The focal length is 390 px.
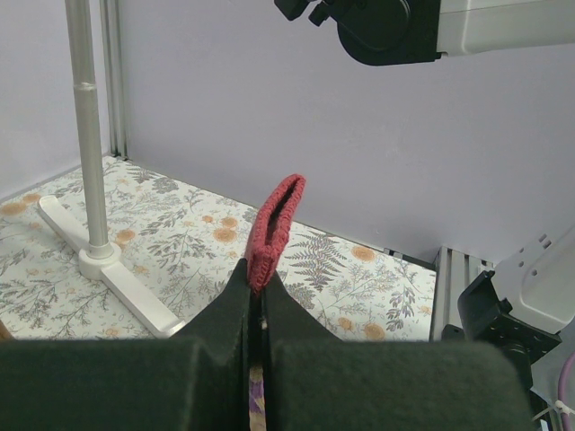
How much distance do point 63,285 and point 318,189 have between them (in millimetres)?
481

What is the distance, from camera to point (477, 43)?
26.3cm

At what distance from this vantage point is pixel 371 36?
257 mm

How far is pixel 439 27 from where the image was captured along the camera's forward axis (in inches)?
10.17

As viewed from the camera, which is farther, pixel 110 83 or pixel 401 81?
pixel 110 83

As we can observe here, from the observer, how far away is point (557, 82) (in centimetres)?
57.7

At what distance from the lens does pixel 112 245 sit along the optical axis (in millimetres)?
542

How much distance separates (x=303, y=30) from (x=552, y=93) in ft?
1.287

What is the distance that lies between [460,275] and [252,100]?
49.2cm

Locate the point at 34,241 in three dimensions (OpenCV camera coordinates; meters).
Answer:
(-0.385, 0.040, 0.559)

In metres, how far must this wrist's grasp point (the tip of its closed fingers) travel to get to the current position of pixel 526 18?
0.244

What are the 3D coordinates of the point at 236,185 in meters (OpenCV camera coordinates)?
(-0.113, -0.065, 0.840)

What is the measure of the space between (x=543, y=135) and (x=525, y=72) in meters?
0.101

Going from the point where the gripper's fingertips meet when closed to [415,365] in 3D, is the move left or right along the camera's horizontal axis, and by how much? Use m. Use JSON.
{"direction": "right", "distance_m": 0.022}

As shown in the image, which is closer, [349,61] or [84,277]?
[84,277]

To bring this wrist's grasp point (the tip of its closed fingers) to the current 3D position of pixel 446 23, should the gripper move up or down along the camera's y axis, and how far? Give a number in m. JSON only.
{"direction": "up", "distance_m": 0.145}

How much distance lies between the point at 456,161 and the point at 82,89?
575 mm

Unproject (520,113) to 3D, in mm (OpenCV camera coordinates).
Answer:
(355, -156, 610)

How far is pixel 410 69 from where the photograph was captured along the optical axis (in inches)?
24.89

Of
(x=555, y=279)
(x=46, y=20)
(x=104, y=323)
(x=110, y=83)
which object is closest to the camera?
(x=555, y=279)

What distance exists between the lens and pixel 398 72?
640mm

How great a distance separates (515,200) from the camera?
2.188 ft

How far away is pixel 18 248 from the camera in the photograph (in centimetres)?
54.0

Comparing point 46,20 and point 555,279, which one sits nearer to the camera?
point 555,279

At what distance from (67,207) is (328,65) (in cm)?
51.5

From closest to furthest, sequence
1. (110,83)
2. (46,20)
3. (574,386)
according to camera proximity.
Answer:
1. (574,386)
2. (46,20)
3. (110,83)

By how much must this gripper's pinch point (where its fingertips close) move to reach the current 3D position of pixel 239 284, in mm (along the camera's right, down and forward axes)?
(-3, 1, -31)
